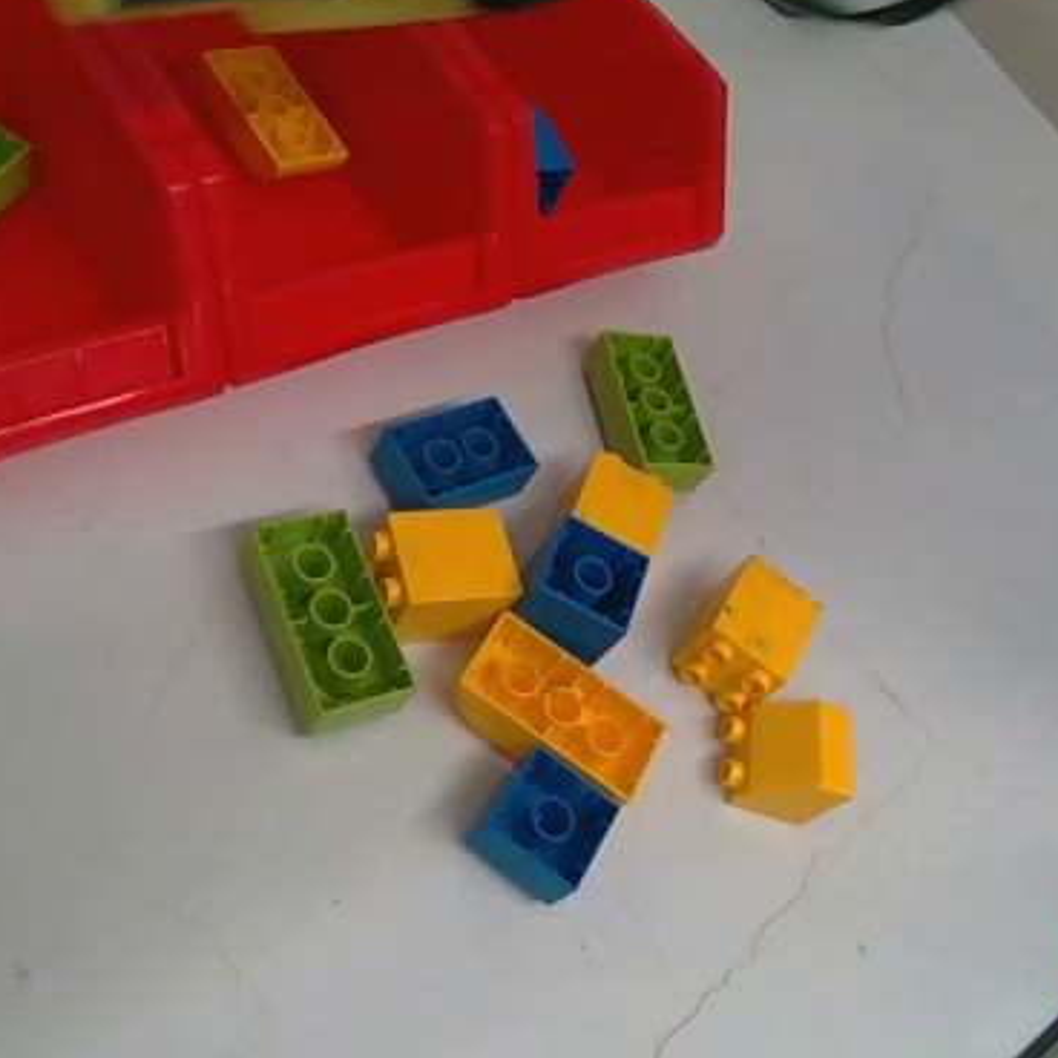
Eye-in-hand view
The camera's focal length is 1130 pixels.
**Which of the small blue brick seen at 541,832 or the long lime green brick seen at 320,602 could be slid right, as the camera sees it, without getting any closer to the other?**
The small blue brick

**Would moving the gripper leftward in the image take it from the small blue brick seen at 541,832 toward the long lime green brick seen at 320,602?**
Yes

